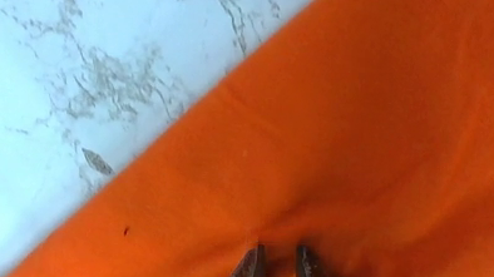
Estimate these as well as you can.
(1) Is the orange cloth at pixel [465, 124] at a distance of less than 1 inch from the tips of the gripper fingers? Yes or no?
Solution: no
